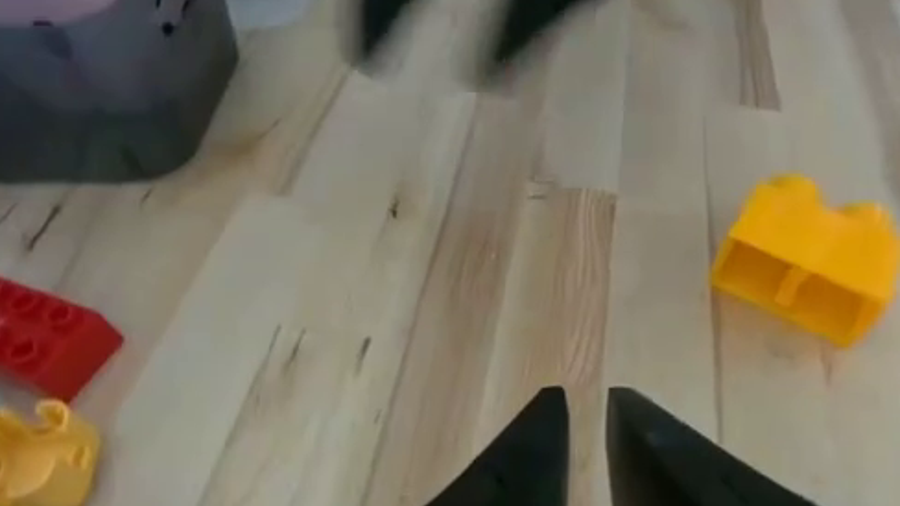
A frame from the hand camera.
**Question:** If we only count the gripper's forward direction, how far is the red block from the fingertips? No need to be exact.
**Answer:** 0.10 m.

**Question:** Is the red block left or right of the robot hand?
**Answer:** Left.

